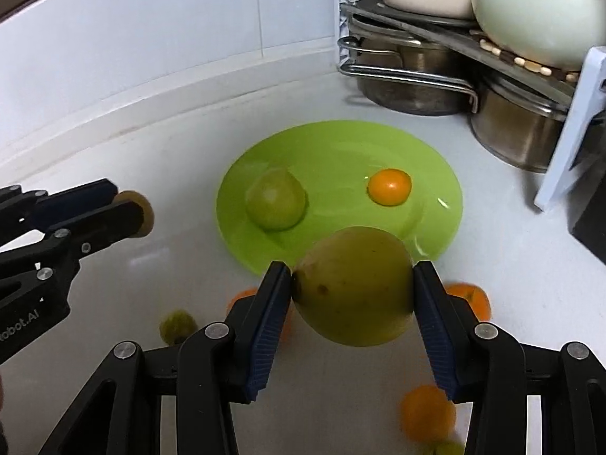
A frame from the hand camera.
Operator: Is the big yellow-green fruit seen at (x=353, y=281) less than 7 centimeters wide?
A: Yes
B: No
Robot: A
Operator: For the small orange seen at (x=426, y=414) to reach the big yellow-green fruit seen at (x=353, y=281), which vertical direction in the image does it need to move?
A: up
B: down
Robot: A
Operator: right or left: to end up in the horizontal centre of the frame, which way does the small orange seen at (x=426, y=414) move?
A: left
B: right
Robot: A
